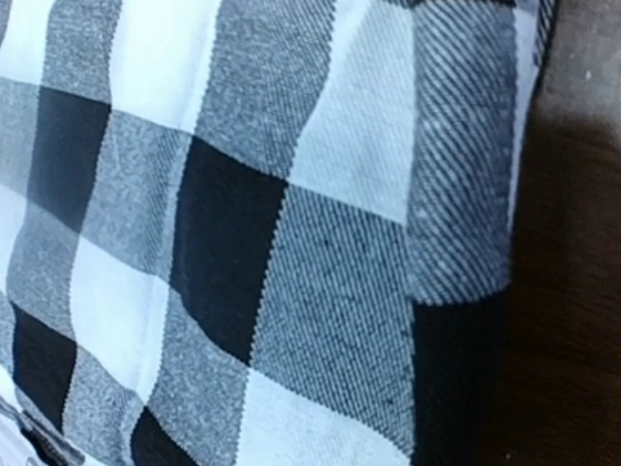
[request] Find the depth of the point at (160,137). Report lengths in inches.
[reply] 5.1 inches
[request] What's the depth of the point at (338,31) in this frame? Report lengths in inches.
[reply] 3.7 inches
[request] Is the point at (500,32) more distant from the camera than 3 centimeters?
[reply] yes
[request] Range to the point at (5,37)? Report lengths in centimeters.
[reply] 17.1 centimeters
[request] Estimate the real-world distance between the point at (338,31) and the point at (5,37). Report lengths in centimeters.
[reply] 15.2 centimeters
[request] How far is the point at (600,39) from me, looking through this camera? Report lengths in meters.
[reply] 0.078 meters
